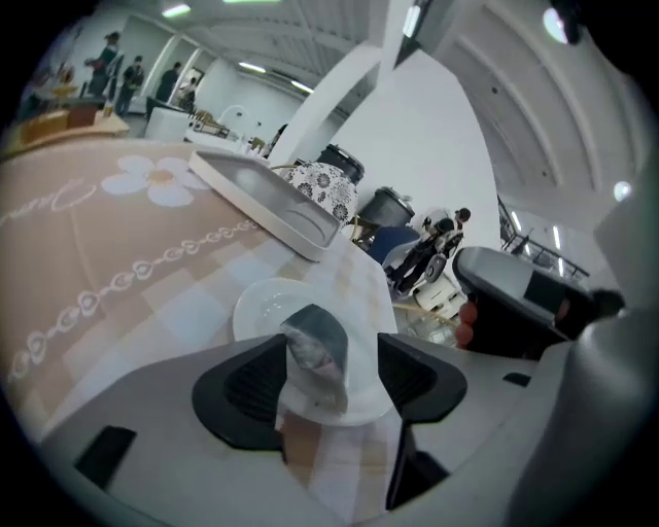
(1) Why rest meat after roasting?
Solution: So it keeps its juices
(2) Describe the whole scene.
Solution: A gripper with black jaws reaches toward a grey and whitish item on a white plate. The plate sits on a beige checked tablecloth with flower patterns, near a shallow rectangular tray. Behind the table is a large white room with bright lights and several people in the background.
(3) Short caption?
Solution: Gripper over a plate on a checked tablecloth
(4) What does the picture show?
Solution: A fisheye view of a gripper around an item on a white plate, on a patterned table in a large bright room.
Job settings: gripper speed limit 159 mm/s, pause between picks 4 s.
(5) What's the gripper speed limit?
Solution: The gripper speed limit is 159 mm/s.
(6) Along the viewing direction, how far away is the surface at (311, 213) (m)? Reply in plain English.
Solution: The estimated depth of the surface at (311, 213) from the camera is 0.35 m.
